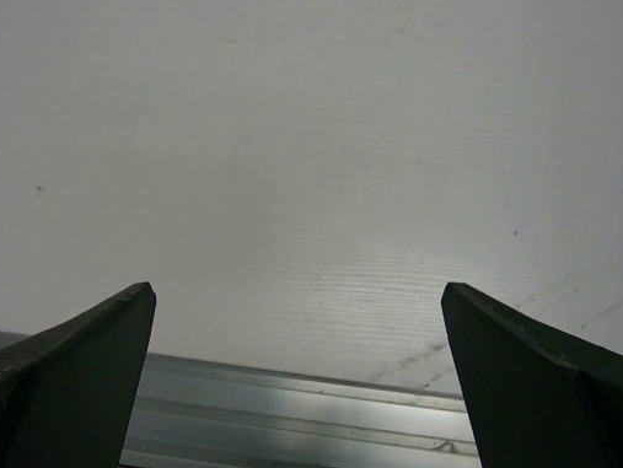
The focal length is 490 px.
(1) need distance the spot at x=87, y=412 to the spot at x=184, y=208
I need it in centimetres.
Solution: 28.9 cm
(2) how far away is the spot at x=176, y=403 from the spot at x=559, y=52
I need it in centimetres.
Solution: 41.9 cm
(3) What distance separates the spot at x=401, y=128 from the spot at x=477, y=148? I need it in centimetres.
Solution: 6.3 cm
